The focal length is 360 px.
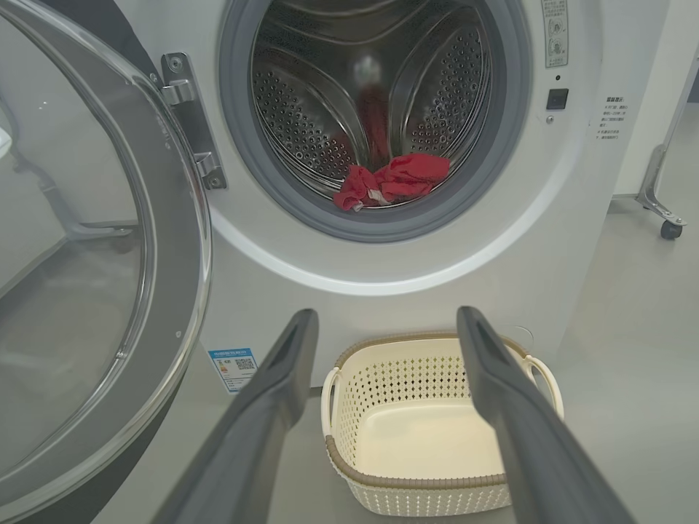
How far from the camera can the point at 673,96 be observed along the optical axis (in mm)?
859

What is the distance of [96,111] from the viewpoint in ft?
0.757

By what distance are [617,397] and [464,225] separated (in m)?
0.418

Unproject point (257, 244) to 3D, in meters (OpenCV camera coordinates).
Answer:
(-0.113, -0.020, 0.453)

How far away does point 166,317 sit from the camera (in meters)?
0.286

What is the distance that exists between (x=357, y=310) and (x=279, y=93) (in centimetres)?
45.3

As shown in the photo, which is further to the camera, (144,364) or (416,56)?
(416,56)

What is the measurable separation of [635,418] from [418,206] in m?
0.488

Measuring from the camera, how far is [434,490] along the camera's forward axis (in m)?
0.327

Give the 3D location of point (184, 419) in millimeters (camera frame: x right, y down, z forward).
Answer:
(-271, 262, 591)

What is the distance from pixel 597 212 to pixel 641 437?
1.185ft

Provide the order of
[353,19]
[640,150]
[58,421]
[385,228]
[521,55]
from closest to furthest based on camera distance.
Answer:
[58,421] → [521,55] → [385,228] → [353,19] → [640,150]

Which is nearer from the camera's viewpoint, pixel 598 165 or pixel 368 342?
pixel 598 165

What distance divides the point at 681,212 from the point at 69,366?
4.989 ft

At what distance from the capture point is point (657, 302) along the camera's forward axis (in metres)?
0.716

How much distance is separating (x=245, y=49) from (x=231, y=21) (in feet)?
0.078

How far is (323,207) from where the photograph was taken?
43.9 cm

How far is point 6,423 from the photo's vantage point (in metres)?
0.197

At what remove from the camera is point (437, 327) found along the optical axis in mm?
511

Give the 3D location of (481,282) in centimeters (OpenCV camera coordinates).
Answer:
(17.9, 2.8, 46.4)

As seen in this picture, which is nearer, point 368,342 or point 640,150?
point 368,342

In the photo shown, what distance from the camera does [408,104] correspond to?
654 millimetres

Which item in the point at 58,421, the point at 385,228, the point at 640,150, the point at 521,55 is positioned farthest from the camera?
the point at 640,150
